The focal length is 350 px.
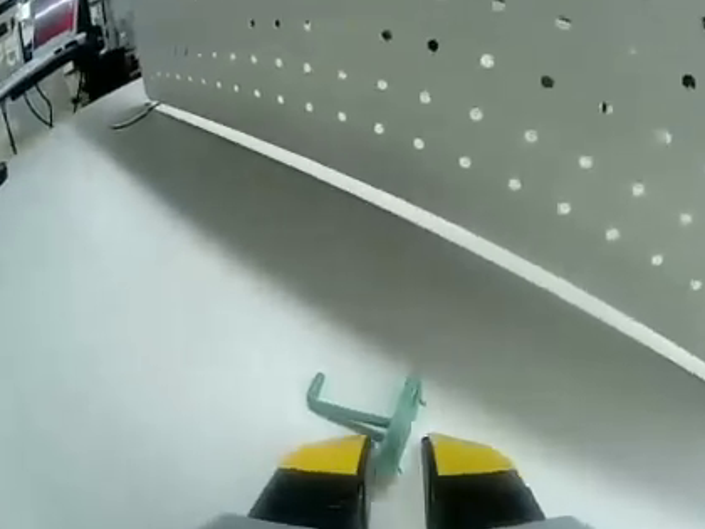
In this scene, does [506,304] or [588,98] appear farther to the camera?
[506,304]

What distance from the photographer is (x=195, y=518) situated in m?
0.098

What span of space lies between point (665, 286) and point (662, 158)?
65mm

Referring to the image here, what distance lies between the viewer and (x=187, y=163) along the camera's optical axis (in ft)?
0.835

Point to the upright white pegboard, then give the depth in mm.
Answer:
(539, 59), 106 mm

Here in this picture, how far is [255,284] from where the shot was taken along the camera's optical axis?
0.173 meters

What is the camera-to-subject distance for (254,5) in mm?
173

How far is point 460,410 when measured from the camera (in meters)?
0.128

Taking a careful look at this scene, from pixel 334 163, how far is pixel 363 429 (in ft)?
0.516

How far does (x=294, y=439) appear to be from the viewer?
12.2cm

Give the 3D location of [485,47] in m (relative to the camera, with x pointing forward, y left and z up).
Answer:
(0.117, -0.051, 0.089)

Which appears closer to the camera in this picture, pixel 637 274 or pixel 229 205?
pixel 637 274

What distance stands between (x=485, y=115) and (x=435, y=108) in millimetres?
25

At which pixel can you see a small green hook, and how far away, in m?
(398, 429), 0.120 m

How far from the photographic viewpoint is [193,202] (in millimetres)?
220

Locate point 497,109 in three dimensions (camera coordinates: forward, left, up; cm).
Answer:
(13.2, -6.0, 6.6)

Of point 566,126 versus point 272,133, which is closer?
point 566,126

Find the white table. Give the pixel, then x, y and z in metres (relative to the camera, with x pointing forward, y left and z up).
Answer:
[120,345], at (0.147, 0.118, -0.039)

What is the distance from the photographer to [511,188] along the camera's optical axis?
0.151 m

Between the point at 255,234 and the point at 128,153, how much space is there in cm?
20.0
